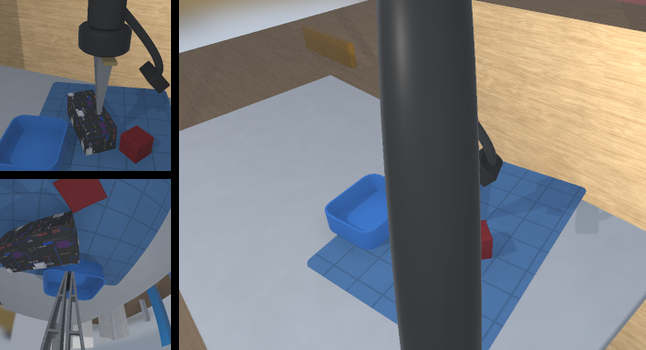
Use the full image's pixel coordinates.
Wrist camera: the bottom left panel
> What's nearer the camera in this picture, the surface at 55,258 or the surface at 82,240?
the surface at 55,258
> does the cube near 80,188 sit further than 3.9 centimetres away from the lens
yes
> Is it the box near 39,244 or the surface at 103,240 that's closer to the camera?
the box near 39,244
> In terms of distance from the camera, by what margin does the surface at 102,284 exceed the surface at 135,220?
7.1 centimetres
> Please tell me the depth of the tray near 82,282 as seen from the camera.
28.4 centimetres
